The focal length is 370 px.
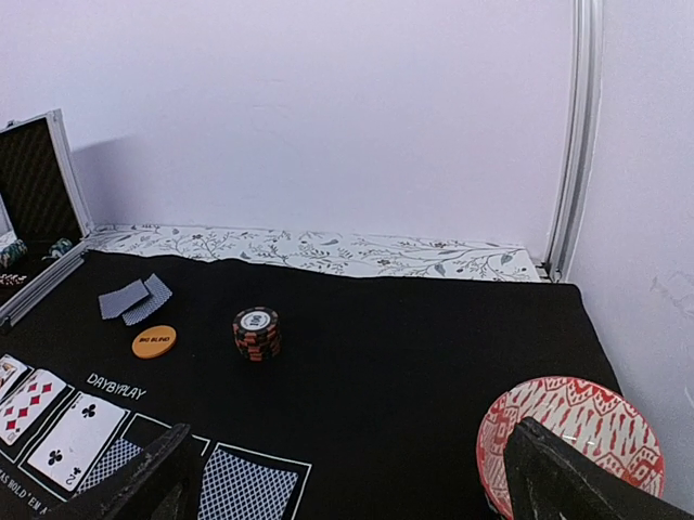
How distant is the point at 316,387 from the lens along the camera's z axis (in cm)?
28.0

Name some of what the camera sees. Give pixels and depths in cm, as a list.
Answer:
- mat [434,346]: 31.9 cm

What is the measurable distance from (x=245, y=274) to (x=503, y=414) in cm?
33.2

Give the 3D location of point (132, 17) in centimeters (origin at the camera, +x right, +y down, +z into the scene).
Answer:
(-34.6, -38.4, 43.3)

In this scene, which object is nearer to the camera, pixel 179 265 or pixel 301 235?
pixel 179 265

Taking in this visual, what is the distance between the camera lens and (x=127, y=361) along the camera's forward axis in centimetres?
29.8

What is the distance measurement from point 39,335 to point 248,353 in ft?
0.91

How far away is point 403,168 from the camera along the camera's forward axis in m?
0.48

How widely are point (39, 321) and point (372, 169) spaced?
48.5cm

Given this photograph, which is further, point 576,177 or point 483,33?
point 576,177

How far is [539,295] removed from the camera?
376mm

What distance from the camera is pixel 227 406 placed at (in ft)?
0.85

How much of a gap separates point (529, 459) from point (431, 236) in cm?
45.3

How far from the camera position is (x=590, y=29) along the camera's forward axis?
32.7cm

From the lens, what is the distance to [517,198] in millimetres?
469

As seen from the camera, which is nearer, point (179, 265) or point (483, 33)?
point (483, 33)

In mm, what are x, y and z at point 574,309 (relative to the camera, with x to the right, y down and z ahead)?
(246, 56, 351)

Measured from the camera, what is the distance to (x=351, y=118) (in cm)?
46.5
